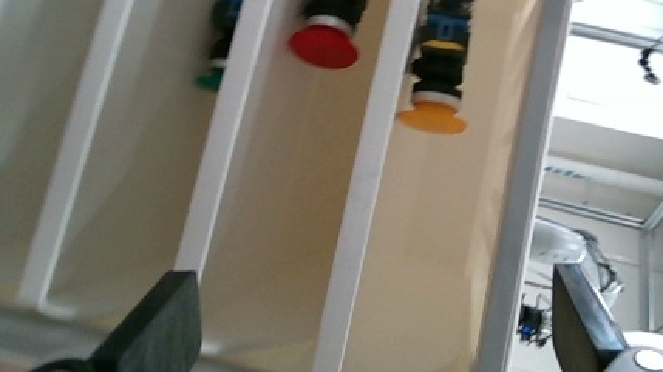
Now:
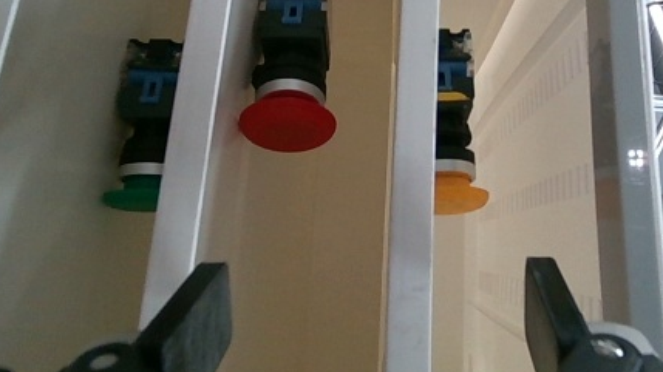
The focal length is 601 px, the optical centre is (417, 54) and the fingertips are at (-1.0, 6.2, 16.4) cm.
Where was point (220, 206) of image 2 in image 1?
[267, 100]
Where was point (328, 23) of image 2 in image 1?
out of view
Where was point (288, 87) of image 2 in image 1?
[326, 22]
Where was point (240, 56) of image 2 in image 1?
out of view
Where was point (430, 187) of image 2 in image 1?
[392, 111]
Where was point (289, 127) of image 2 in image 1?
[323, 51]
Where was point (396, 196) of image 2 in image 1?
[367, 112]
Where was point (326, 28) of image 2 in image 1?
out of view
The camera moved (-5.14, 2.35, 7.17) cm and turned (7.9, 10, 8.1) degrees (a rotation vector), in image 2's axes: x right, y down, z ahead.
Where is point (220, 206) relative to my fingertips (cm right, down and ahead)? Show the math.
In image 1: (267, 100)
Lens distortion: small
Without the rotation = (267, 100) rotated by (-7.9, -10, -8.1) degrees = (159, 221)
Parallax in x = 159 - 220 = -61 px
Pixels from centre = 159 - 417 = -258 px
Depth = (focal length * move right - pixels from centre * move ahead) / parallax = (601 * (-5.14) - (-258) * 7.17) / (-61) = (-3089.14 - (-1849.86)) / (-61) = -1239.28 / (-61) = 20.3 cm
Right of the camera = (x - centre x) * depth / focal length = (220 - 417) * 20.3 / 601 = -6.7 cm
Down from the camera = (y - centre y) * depth / focal length = (206 - 54) * 20.3 / 601 = 5.1 cm
Offset = (right, down, depth) - fingertips = (-6.7, 5.1, 20.3) - (-1.0, 6.2, 16.4) = (-5.7, -1.1, 3.9) cm
Would the fingertips close on that exact spot? no
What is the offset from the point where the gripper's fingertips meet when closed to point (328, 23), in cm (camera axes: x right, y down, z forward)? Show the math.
In image 1: out of view, so can't triangulate
Estimated depth ≈ 26.4 cm
Right of the camera = (x - centre x) * depth / focal length = (328 - 417) * 26.4 / 601 = -3.9 cm
Down from the camera = (y - centre y) * depth / focal length = (23 - 54) * 26.4 / 601 = -1.4 cm
Offset = (right, down, depth) - fingertips = (-3.9, -1.4, 26.4) - (-1.0, 6.2, 16.4) = (-2.9, -7.6, 10.0) cm
Would the fingertips close on that exact spot? no
